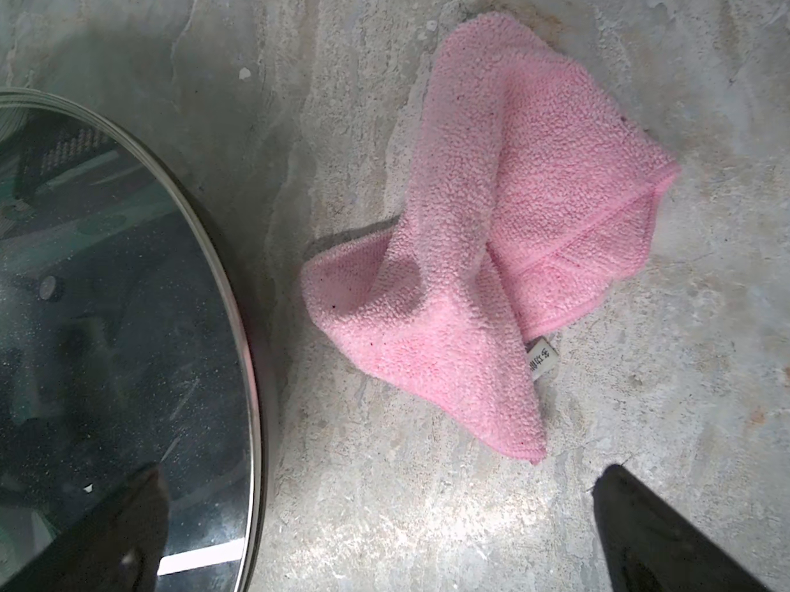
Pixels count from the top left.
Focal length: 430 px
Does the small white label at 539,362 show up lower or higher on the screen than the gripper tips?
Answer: In the picture, the small white label at 539,362 appears higher than the gripper tips.
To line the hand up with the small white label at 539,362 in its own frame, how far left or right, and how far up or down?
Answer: Move the gripper 8 cm right and 6 cm down.
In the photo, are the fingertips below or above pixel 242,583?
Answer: The fingertips appear above pixel 242,583 in the photo.
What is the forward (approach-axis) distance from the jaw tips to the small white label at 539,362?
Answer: 11 cm ahead.
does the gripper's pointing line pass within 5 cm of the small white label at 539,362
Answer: Nope.
